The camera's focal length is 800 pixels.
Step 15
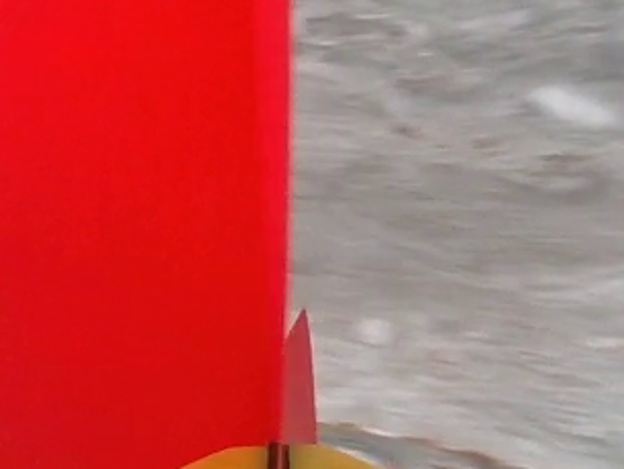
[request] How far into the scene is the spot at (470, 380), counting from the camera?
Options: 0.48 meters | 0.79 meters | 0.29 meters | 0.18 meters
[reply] 0.29 meters
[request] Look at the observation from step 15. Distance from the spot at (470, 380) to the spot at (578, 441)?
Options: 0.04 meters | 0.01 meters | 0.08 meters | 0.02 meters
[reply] 0.04 meters
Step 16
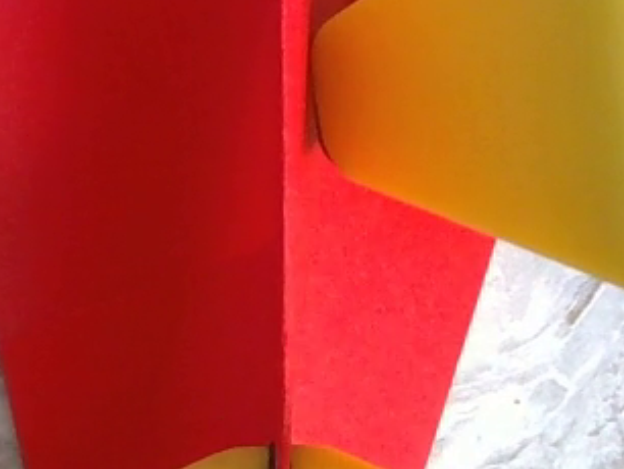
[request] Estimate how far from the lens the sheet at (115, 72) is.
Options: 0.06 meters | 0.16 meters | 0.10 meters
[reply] 0.10 meters
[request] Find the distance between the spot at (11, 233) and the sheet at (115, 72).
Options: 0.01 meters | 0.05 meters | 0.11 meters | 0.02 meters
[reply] 0.02 meters
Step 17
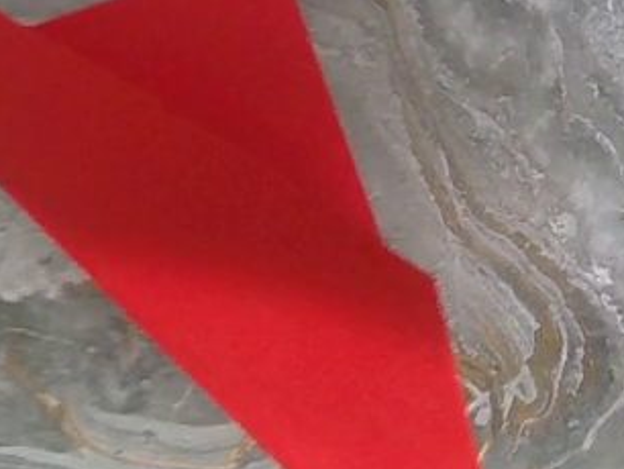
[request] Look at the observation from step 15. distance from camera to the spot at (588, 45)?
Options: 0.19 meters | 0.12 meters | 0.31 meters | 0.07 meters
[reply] 0.31 meters
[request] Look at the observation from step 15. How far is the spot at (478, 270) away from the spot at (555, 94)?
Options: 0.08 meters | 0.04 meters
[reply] 0.08 meters
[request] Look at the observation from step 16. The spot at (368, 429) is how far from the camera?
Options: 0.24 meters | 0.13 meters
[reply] 0.13 meters
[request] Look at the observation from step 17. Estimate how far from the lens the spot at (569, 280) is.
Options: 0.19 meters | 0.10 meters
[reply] 0.19 meters
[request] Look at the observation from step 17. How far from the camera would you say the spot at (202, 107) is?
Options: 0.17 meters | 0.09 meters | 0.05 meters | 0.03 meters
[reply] 0.17 meters
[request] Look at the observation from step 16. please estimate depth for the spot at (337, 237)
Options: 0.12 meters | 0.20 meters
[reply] 0.12 meters
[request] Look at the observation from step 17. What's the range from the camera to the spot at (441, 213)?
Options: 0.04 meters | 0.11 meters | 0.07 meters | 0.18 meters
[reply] 0.18 meters
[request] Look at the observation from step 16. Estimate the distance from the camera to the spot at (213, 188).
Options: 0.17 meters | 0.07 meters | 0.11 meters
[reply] 0.11 meters
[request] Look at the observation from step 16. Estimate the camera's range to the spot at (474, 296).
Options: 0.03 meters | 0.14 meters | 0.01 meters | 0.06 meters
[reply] 0.14 meters
